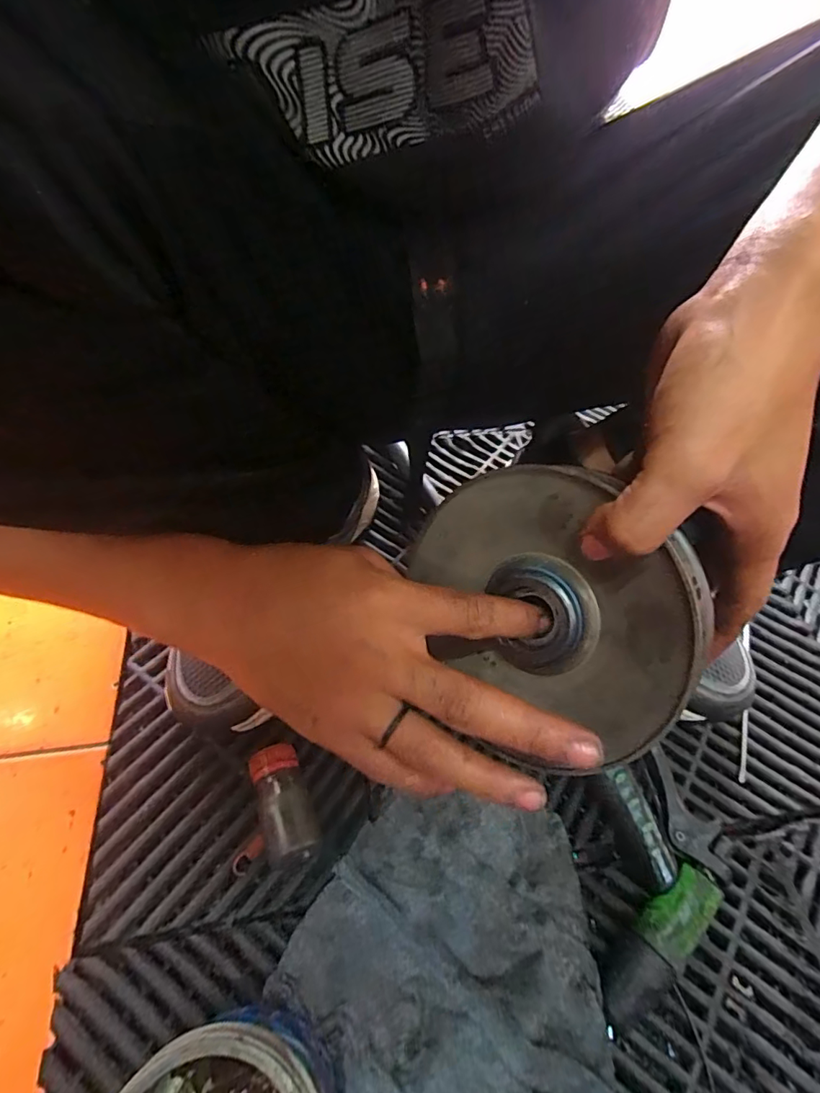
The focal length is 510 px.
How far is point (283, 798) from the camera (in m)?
0.333
